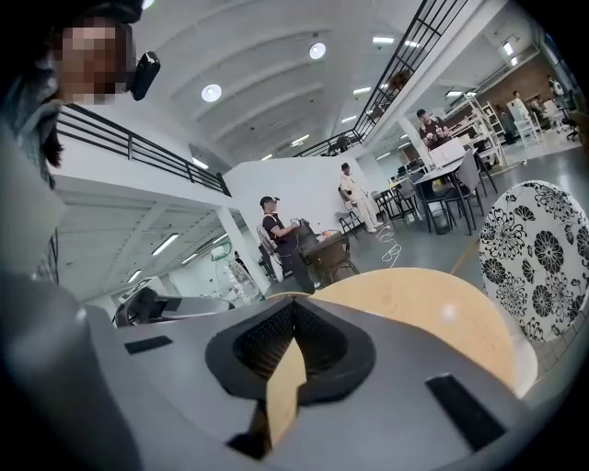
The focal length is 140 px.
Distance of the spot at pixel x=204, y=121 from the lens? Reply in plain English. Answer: Roughly 10.7 feet from the viewpoint.
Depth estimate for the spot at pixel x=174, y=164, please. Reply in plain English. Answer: Maybe 7.1 feet.
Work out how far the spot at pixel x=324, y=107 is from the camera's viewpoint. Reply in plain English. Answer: Somewhere near 14.3 feet.
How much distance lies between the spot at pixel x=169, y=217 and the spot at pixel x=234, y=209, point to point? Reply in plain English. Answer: I get 5.4 feet.
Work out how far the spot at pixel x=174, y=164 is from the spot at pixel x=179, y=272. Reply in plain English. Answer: The distance is about 14.9 feet.
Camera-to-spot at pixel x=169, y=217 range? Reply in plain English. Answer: Its depth is about 8.1 feet.
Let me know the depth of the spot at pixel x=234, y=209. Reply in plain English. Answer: Estimated at 12.1 feet.
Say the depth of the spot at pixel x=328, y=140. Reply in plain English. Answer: Close to 15.9 feet.
